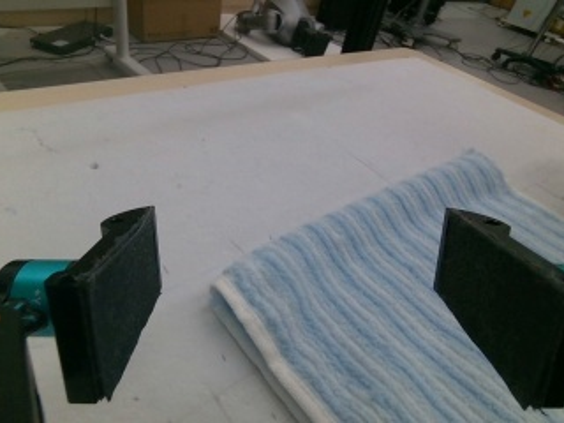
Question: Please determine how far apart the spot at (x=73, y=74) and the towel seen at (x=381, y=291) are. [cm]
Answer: Straight line: 183.8cm.

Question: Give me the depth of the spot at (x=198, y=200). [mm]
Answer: 245mm or so.

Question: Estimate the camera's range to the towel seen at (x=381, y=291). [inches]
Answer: Around 8.6in.

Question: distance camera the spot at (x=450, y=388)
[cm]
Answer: I'd estimate 18.0cm.

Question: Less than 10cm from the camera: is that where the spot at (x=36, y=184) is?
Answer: no

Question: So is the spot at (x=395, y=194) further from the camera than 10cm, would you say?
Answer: yes

